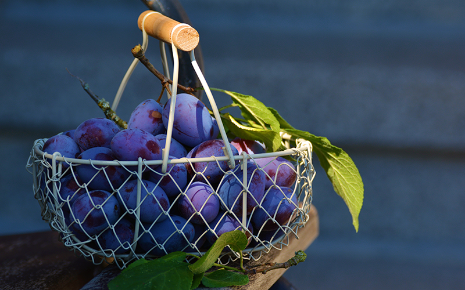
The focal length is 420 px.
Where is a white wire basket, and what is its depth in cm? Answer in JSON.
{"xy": [175, 231], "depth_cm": 30.0}
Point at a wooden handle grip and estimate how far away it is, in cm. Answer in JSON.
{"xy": [167, 31], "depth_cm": 31.3}
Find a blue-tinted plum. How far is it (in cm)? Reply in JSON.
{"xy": [167, 236], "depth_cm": 30.7}
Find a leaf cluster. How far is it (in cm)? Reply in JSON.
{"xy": [322, 148], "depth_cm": 38.5}
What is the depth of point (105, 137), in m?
0.326
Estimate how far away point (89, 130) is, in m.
0.325
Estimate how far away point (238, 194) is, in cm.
30.7
